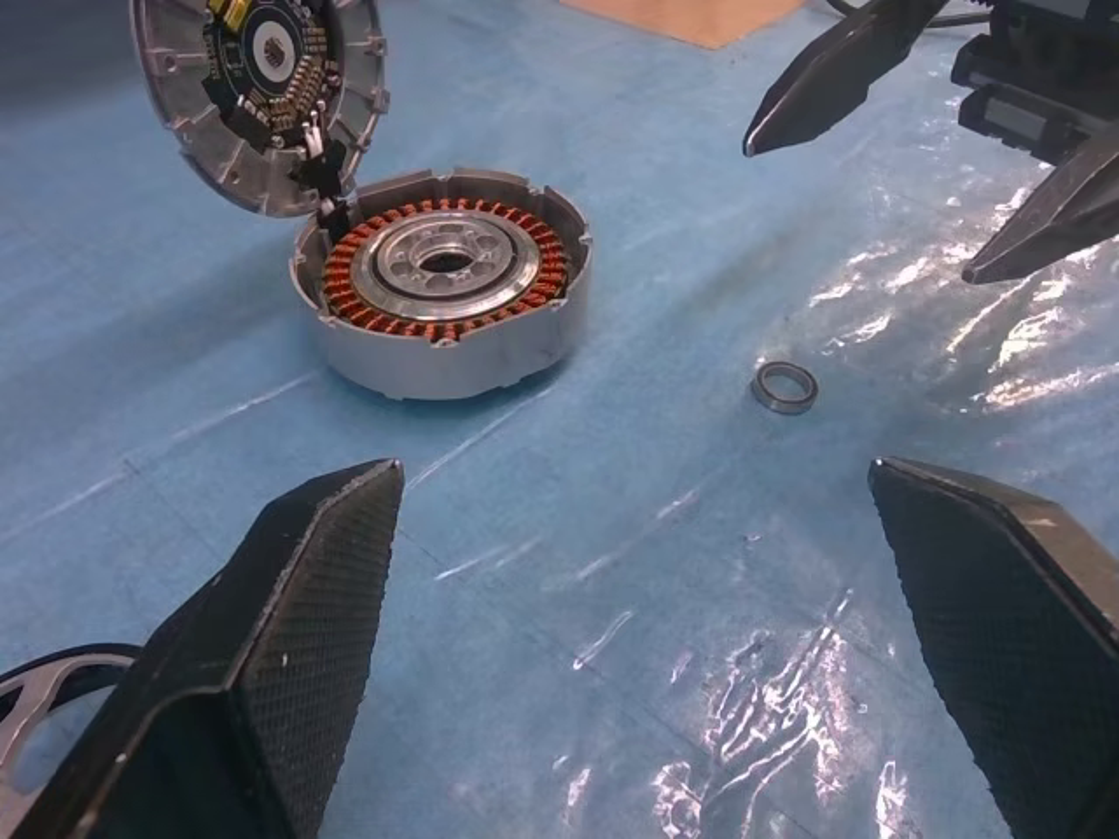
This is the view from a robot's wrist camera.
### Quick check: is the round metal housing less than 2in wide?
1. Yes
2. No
2. No

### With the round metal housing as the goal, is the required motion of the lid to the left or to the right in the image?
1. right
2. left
1. right

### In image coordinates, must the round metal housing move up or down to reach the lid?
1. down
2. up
2. up

